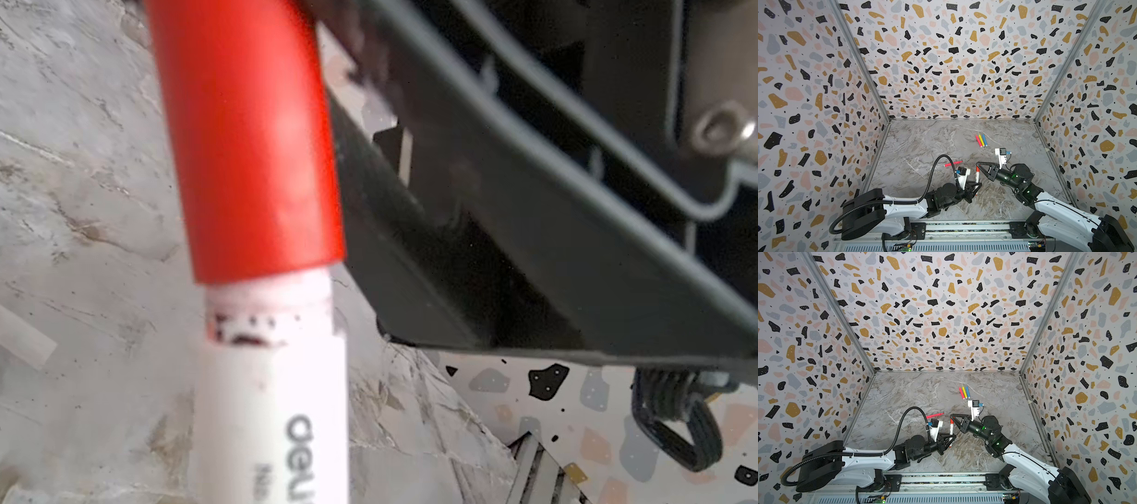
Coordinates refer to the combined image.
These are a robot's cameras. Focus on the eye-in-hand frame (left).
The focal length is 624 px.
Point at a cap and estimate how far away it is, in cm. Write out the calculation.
Location: (233, 61)
Opposite edges: (152, 46), (303, 17)
Span in pixels = √((303 - 152)² + (46 - 17)²) = 154 px
Real span ≈ 1.4 cm
Distance = focal length · real span / span in pixels = 624 · 1.4 / 154 = 5.7 cm
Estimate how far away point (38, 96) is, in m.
0.46
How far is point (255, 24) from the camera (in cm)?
5.4
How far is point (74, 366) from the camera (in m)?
0.33
